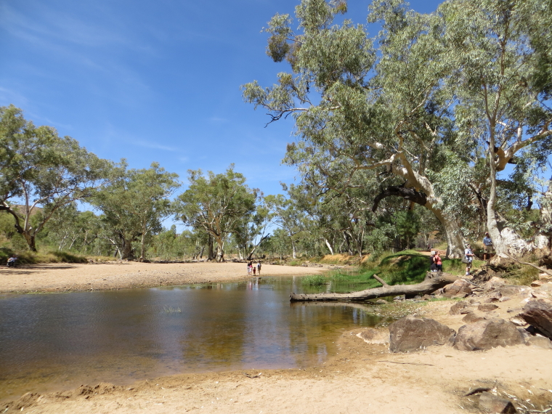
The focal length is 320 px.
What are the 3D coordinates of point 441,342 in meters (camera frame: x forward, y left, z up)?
(6.76, -3.49, -2.85)

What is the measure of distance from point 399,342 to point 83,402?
5918 millimetres

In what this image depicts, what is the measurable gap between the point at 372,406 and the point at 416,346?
3.08 meters

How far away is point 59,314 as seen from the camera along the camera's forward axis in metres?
11.5

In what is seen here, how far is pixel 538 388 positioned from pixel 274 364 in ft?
14.1

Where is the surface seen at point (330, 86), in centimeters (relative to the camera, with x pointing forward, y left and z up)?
(1959, -330, 733)

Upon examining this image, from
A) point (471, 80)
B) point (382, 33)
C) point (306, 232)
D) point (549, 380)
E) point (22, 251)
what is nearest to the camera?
point (549, 380)

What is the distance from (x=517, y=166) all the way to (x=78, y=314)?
21858mm

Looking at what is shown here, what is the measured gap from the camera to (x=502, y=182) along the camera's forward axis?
18.1 metres

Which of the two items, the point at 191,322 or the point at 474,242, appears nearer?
the point at 191,322

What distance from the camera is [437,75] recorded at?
1634 centimetres

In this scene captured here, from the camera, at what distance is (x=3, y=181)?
87.9 feet

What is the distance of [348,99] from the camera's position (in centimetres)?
1664

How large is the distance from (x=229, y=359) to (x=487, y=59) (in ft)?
48.6

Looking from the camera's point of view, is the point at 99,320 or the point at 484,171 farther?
the point at 484,171

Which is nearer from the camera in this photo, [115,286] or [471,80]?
[471,80]

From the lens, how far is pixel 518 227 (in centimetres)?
1468

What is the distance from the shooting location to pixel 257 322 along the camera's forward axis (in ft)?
35.3

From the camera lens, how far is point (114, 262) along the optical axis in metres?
37.5

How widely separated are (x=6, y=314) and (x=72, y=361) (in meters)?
6.75

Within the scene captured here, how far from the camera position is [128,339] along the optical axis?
848 centimetres

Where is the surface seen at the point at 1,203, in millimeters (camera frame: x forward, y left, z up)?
(28328, 24189, 288)

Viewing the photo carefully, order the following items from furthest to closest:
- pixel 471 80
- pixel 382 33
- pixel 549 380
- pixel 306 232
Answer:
pixel 306 232
pixel 382 33
pixel 471 80
pixel 549 380
